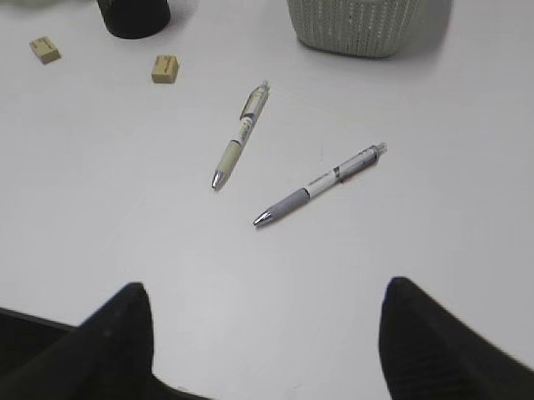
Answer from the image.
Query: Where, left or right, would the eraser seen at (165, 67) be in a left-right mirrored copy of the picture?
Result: right
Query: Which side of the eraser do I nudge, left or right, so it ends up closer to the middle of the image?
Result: left
